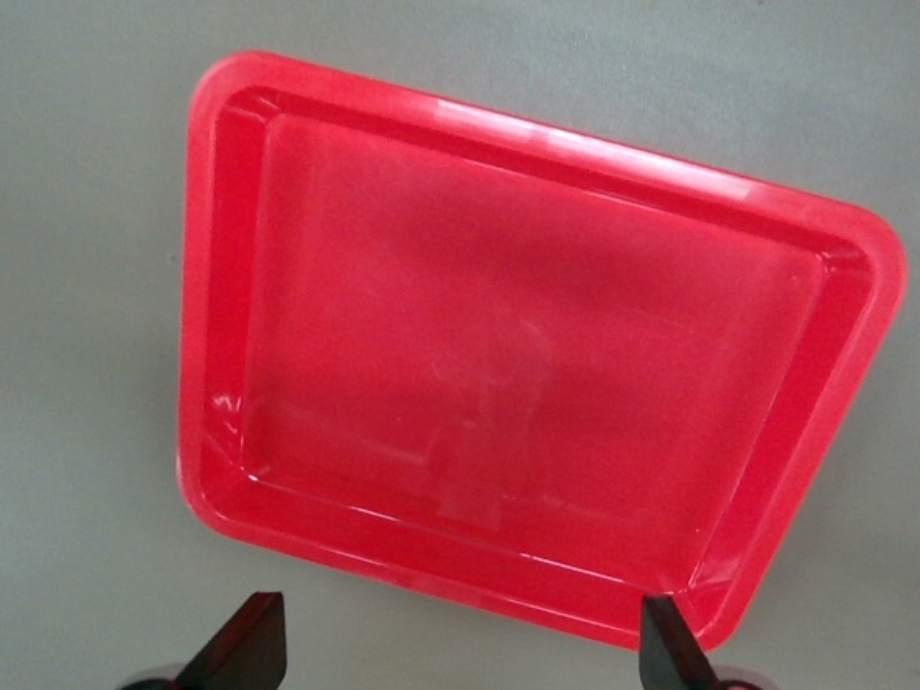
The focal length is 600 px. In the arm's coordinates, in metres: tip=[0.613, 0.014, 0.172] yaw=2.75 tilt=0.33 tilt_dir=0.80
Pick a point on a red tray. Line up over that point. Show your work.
Red tray: pixel (513, 365)
Where the gripper would land: (523, 367)
Error right in the picture ≈ -0.006 m
Error up in the picture ≈ 0.001 m
Picture right, in the arm's axes = (cos(yaw), sin(yaw)) = (cos(2.75), sin(2.75)) = (-0.924, 0.382)
Picture up, in the arm's axes = (-sin(yaw), cos(yaw)) = (-0.382, -0.924)
Move = error right · picture right + error up · picture up = -0.006 · (-0.924, 0.382) + 0.001 · (-0.382, -0.924) = (0.005, -0.003) m
Target = tip + move = (0.613, 0.014) + (0.005, -0.003) = (0.618, 0.011) m
Distance to move = √(0.005² + (-0.003)²) = 0.006 m
Lined up to begin with (within 0.02 m)? 0.006 < 0.02, so yes
